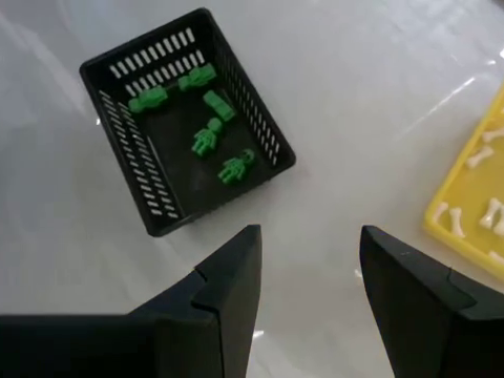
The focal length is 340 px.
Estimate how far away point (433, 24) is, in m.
0.328
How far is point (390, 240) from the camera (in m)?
0.093
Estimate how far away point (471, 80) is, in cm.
31.0
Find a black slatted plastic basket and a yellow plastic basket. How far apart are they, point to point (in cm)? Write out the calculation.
Black slatted plastic basket: pixel (132, 167), depth: about 24.6 cm
Yellow plastic basket: pixel (457, 214), depth: about 26.8 cm
Gap across the image: about 24.8 cm
Depth gap = 26.8 - 24.6 = 2.2 cm
Distance = sqrt(gap across the image^2 + depth gap^2) = sqrt(24.8^2 + 2.2^2) = 24.9 cm
